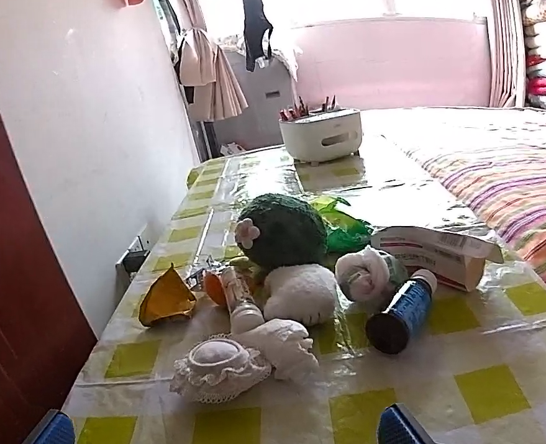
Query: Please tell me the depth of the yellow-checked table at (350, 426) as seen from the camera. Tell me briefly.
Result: Around 0.251 metres.
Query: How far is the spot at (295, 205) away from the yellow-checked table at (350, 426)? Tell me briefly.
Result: Roughly 0.262 metres.
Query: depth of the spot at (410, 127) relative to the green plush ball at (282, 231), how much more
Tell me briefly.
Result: That's about 0.851 metres.
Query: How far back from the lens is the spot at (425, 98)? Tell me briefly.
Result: Its depth is about 2.783 metres.
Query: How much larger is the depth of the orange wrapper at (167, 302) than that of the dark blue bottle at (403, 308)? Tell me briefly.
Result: by 0.114 metres
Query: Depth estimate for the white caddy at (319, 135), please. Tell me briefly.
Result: That's 0.916 metres.
